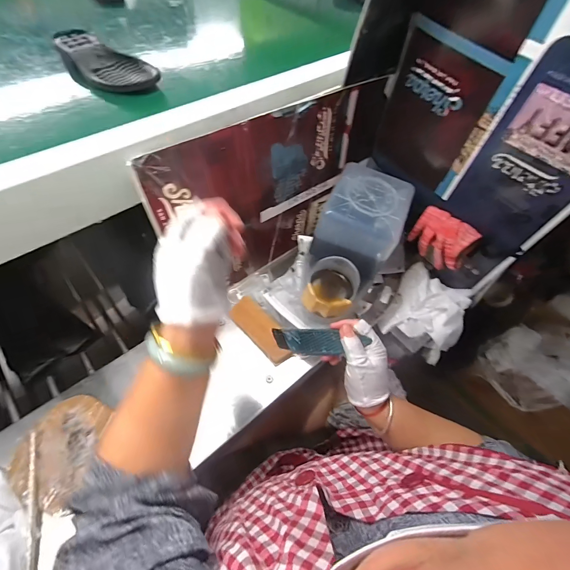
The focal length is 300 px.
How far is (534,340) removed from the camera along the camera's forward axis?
3.090 ft

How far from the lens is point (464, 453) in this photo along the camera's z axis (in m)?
0.334

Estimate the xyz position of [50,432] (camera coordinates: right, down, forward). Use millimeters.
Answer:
(-363, 228, 469)

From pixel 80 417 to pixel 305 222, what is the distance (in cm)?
52.9

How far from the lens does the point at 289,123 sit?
45.5 centimetres

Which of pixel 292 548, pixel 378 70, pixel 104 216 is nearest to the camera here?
pixel 292 548

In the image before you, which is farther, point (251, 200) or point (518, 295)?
point (518, 295)

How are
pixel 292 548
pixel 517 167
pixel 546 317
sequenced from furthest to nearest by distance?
pixel 546 317 > pixel 517 167 > pixel 292 548

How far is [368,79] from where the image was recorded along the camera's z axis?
19.36 inches

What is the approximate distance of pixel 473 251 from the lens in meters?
0.538

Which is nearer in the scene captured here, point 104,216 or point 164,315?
point 164,315

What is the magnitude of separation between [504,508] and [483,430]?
1037mm

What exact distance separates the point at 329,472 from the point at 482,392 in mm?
922

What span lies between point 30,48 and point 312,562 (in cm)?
76.9

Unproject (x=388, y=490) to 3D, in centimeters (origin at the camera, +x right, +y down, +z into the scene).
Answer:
(10.4, 20.5, 30.4)

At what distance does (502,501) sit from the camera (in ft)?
0.810

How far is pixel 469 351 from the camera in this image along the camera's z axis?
3.264 ft

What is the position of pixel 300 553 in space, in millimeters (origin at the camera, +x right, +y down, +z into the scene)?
(12, 205, 232)

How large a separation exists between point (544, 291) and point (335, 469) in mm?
1083

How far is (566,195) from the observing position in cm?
39.9

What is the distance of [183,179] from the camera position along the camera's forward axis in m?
0.407

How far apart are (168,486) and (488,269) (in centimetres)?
57.7

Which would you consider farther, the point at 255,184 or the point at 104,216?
the point at 255,184
